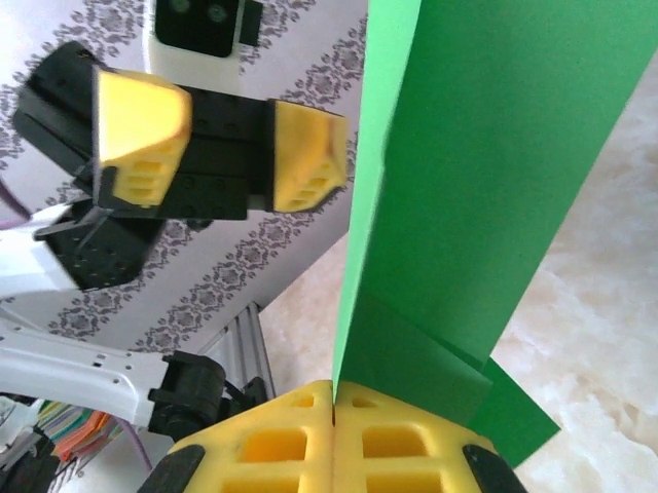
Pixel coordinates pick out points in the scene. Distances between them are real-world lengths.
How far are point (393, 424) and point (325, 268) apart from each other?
0.615 meters

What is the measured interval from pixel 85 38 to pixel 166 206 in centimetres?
52.7

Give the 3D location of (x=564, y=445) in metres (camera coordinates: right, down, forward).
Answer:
(0.168, 0.139, 0.285)

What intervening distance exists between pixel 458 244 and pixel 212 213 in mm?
152

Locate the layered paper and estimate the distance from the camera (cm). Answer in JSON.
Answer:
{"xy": [482, 155], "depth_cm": 8.7}

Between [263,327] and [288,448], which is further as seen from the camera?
[263,327]

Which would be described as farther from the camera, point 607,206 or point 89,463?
point 89,463

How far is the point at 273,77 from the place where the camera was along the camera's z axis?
0.651 metres

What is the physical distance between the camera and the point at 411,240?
0.308ft

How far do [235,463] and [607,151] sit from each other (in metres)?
0.518

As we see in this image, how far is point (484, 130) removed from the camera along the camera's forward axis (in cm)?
8.6

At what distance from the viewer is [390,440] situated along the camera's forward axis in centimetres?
7.2

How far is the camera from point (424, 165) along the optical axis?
0.289 feet

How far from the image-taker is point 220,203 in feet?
0.706

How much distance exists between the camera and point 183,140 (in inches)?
5.28

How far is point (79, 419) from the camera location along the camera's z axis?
2.466ft

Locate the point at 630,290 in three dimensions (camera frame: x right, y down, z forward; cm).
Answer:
(24.6, 3.2, 32.6)

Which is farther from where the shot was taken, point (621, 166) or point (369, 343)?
point (621, 166)
